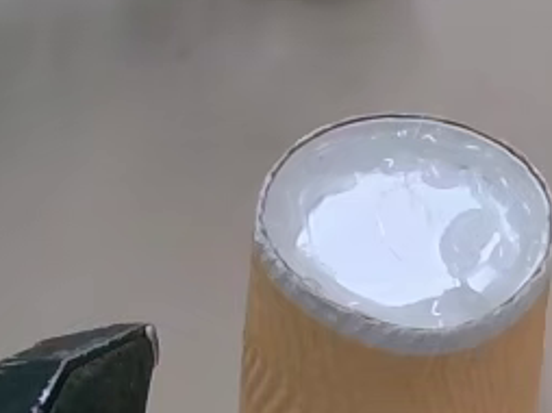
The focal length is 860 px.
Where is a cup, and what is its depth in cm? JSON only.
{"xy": [394, 344], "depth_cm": 14.3}
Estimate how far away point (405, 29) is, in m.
0.352
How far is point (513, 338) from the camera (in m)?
0.150
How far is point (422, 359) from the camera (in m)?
0.143
